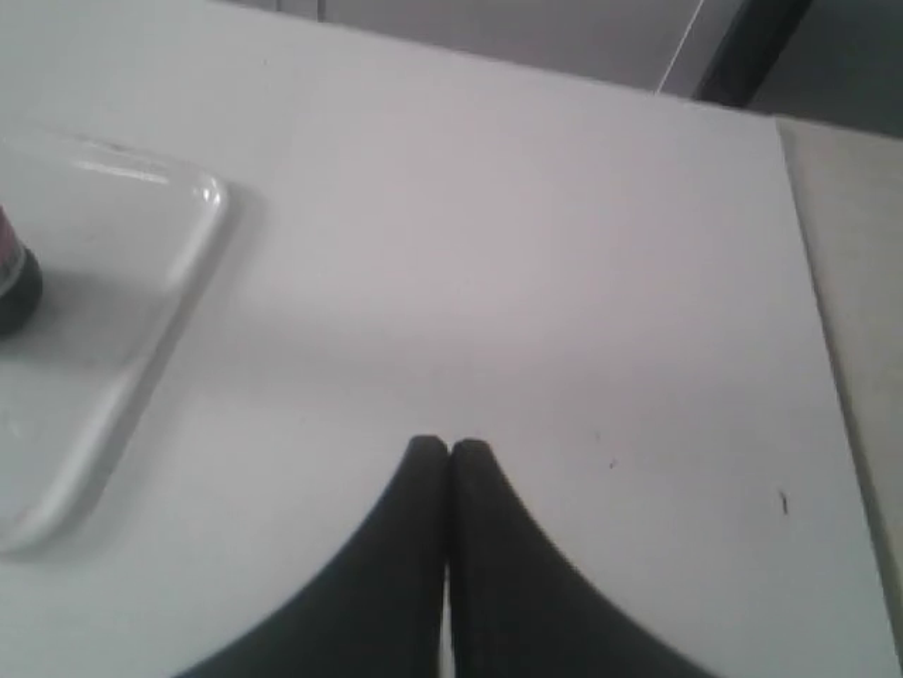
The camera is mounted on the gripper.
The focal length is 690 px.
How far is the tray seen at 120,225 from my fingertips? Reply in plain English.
The tray seen at 120,225 lies roughly 41.7 cm from the fingertips.
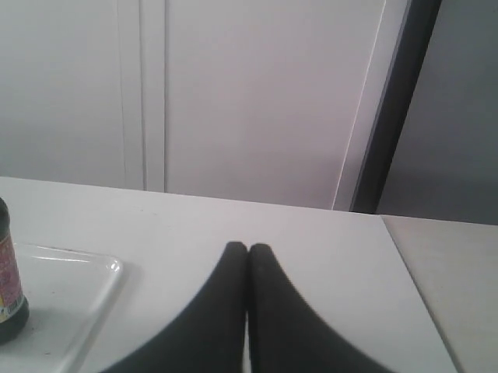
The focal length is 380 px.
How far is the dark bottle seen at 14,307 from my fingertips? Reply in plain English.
The dark bottle seen at 14,307 lies roughly 41.1 cm from the fingertips.
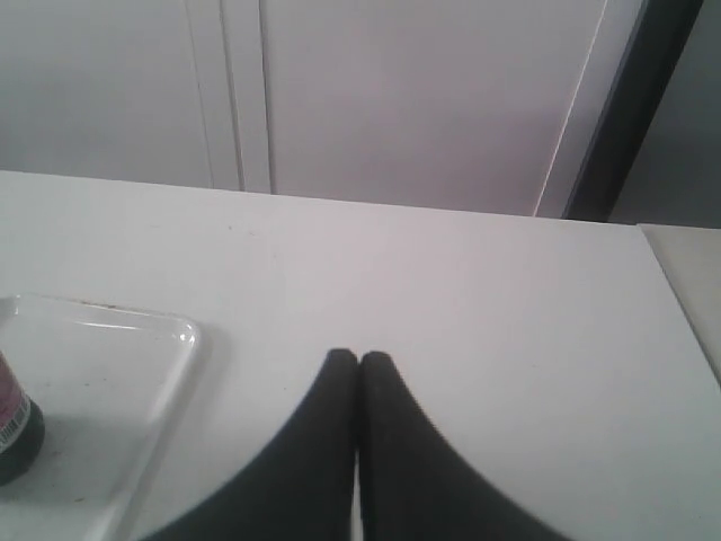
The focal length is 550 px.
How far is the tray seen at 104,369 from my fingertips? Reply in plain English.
The tray seen at 104,369 lies roughly 39.1 cm from the fingertips.
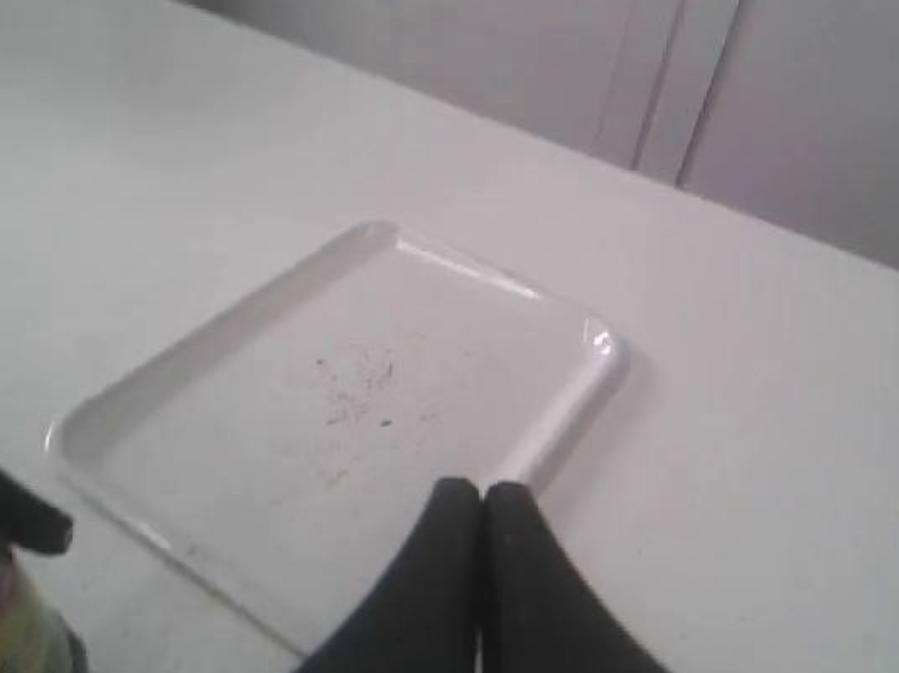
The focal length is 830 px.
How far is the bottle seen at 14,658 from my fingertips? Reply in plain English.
The bottle seen at 14,658 lies roughly 17.7 cm from the fingertips.
